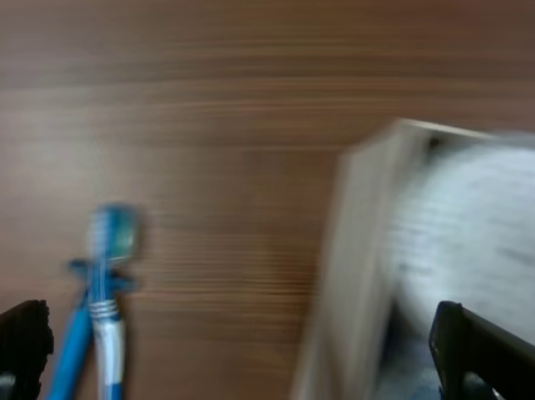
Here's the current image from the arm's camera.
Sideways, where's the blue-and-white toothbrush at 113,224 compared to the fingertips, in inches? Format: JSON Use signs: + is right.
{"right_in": -3.2}
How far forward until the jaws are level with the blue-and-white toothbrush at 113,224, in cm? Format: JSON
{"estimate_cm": 13.8}
